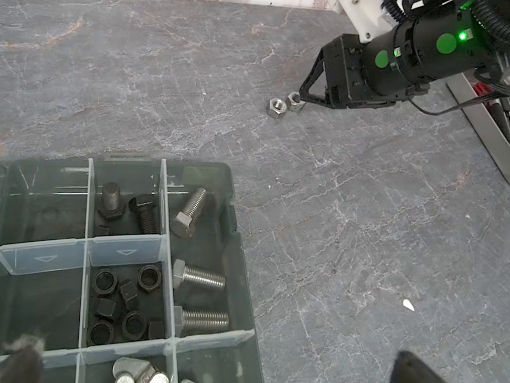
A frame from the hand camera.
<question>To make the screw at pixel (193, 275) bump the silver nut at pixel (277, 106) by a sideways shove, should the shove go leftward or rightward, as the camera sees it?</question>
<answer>Rightward.</answer>
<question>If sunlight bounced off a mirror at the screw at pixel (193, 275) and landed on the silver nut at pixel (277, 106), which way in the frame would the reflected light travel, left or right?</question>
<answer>Right.</answer>
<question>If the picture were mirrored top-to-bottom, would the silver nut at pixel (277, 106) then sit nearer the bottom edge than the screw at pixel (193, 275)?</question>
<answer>Yes.</answer>
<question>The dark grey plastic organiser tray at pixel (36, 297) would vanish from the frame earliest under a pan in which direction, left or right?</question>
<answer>Right.</answer>
